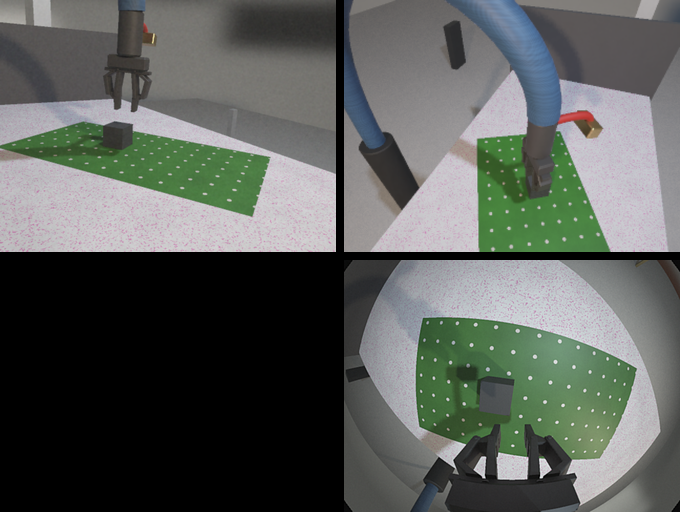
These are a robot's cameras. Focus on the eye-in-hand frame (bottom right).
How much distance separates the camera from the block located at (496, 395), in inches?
6.8
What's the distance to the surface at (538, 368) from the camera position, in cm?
20.8
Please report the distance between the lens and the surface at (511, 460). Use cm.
25.8
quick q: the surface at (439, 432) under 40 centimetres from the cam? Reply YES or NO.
YES
